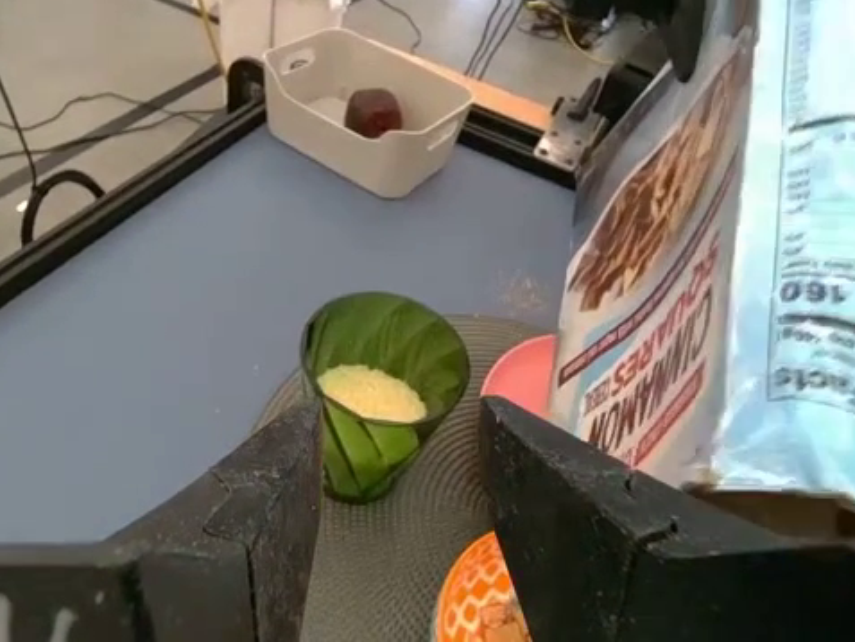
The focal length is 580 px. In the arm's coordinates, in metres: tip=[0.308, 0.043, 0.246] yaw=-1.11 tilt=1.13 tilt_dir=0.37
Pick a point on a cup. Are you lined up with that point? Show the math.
Cup: pixel (373, 329)
Where the gripper would land if lowered straight down: below the image
Gap right in the image ≈ 0.029 m
Gap up in the image ≈ 0.180 m
Image right, in the arm's axes = (cos(yaw), sin(yaw)) = (cos(-1.11), sin(-1.11)) = (0.445, -0.896)
Image up, in the arm's axes = (-sin(yaw), cos(yaw)) = (0.896, 0.445)
Move = gap right × image right + gap up × image up = 0.029 × (0.445, -0.896) + 0.180 × (0.896, 0.445) = (0.174, 0.054) m
New position = tip + move = (0.308, 0.043) + (0.174, 0.054) = (0.482, 0.097) m
Distance to move = √(0.174² + 0.054²) = 0.182 m
Lined up (within 0.02 m)? 0.182 ≥ 0.02, so no
